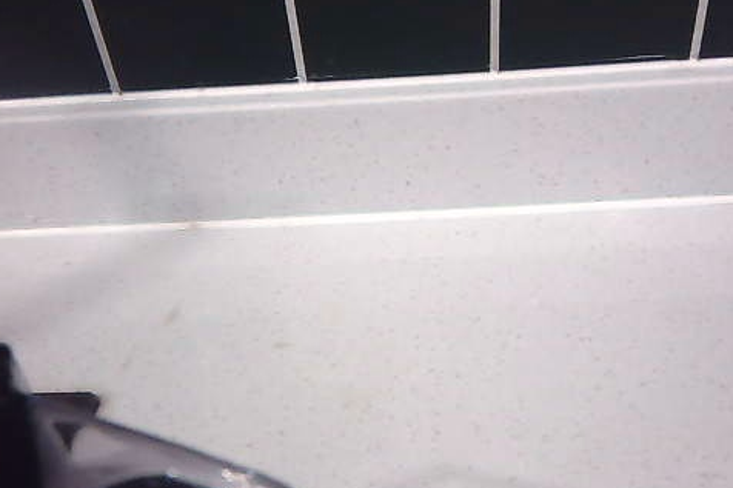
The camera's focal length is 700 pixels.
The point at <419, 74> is 2.2 inches above the countertop.
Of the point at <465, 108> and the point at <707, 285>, the point at <465, 108> is higher.
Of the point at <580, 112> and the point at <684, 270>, the point at <684, 270> is lower.
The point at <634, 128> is 1.4 inches above the countertop.
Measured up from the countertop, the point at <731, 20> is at 2.7 inches.
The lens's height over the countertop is 6.0 inches.
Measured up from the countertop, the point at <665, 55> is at 2.3 inches.
